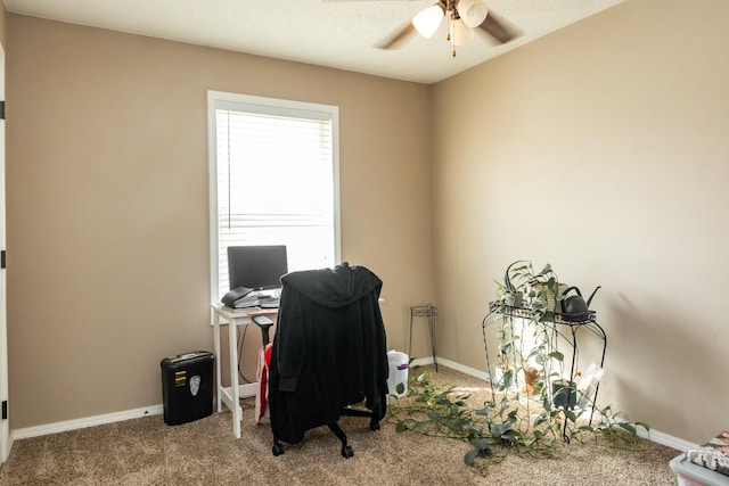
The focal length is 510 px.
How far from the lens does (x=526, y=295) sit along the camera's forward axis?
3.36 metres

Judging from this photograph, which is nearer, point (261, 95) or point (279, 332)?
point (279, 332)

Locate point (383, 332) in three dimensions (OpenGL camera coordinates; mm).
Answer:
(109, -520, -2951)

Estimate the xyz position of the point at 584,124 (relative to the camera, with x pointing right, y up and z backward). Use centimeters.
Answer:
(142, 76, -329)

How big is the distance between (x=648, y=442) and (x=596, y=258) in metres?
1.09

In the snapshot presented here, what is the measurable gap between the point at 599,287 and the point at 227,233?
2.55 metres

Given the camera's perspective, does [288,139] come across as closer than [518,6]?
No

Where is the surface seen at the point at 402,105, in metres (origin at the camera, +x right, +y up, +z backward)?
(0.34, 1.22, -4.53)

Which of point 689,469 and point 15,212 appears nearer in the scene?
point 689,469

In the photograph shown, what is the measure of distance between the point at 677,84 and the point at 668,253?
92cm

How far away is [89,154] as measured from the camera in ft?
10.7

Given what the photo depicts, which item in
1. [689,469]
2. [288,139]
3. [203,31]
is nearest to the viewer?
[689,469]

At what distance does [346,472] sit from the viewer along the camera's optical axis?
101 inches

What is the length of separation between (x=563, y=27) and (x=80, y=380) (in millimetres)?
3886

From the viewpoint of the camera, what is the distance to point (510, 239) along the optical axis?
388 cm

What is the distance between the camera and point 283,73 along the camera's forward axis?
394cm

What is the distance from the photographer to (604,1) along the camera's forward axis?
9.91ft

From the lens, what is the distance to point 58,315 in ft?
10.4

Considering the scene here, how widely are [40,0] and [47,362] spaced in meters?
2.13

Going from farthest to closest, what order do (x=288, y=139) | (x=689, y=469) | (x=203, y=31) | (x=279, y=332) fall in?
(x=288, y=139)
(x=203, y=31)
(x=279, y=332)
(x=689, y=469)

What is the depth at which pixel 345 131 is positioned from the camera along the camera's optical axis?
423 centimetres

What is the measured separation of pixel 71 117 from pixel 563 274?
11.0 ft

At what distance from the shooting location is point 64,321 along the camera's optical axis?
3191mm
